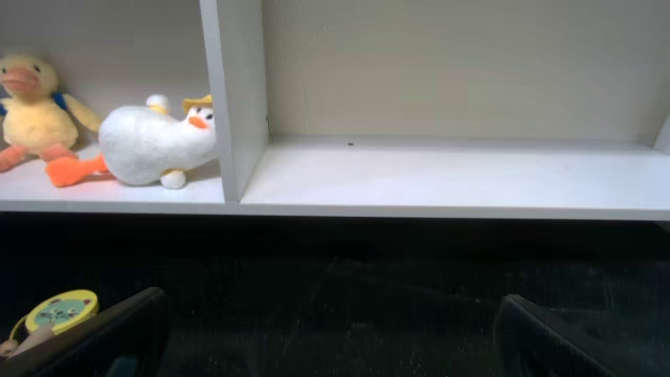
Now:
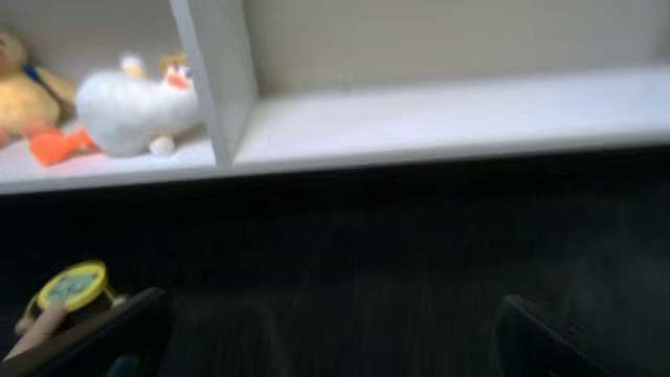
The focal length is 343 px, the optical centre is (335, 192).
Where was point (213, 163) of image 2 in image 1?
[221, 201]
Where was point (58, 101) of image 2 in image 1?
[77, 127]
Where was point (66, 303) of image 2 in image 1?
[55, 326]
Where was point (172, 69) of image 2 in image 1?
[194, 110]
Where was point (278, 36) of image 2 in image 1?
[294, 89]
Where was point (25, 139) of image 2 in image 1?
[42, 160]
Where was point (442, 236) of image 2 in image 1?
[434, 293]
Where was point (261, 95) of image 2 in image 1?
[271, 141]
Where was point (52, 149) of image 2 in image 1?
[67, 172]
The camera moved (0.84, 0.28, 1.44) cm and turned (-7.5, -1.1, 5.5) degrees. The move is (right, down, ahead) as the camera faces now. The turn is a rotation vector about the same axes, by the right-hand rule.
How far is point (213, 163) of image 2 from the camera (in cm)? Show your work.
In image 1: (221, 201)
Lens distortion: small
With the camera's turn undone = (221, 201) rotated by (7.5, 1.1, -5.5) degrees = (227, 167)
Parallax in x = 227 - 213 = 14 px
Pixels from centre = 227 - 335 = -108 px
Depth = (focal length * move right - pixels from centre * move ahead) / parallax = (343 * 0.84 - (-108) * 1.44) / 14 = (288.12 - (-155.52)) / 14 = 443.64 / 14 = 31.7 cm
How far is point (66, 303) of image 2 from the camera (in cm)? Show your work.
In image 1: (55, 326)
Lens distortion: small
With the camera's turn undone = (55, 326) rotated by (7.5, 1.1, -5.5) degrees = (89, 299)
Parallax in x = 89 - 66 = 23 px
Pixels from centre = 89 - 335 = -246 px
Depth = (focal length * move right - pixels from centre * move ahead) / parallax = (343 * 0.84 - (-246) * 1.44) / 23 = (288.12 - (-354.24)) / 23 = 642.36 / 23 = 27.9 cm
